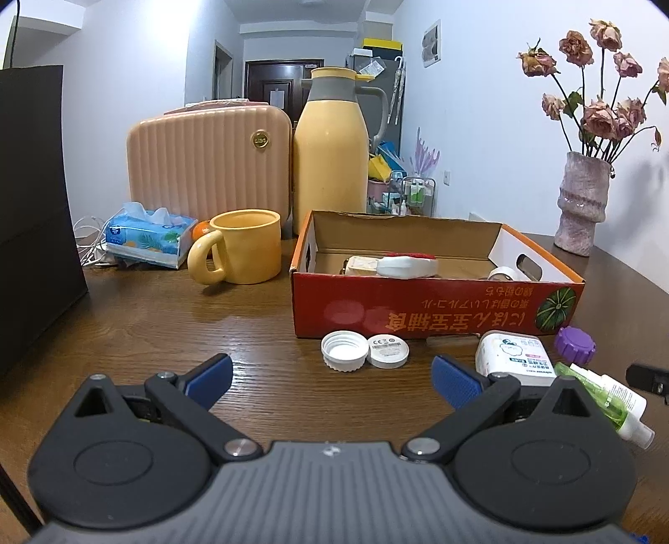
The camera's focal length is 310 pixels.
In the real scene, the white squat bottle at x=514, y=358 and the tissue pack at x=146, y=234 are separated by 0.47m, point to point.
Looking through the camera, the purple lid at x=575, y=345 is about 0.26m away.
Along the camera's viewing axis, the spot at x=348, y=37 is 3.62m out.
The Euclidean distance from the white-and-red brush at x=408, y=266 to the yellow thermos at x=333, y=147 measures 0.34m.
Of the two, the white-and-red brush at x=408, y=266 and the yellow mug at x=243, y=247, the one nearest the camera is the white-and-red brush.
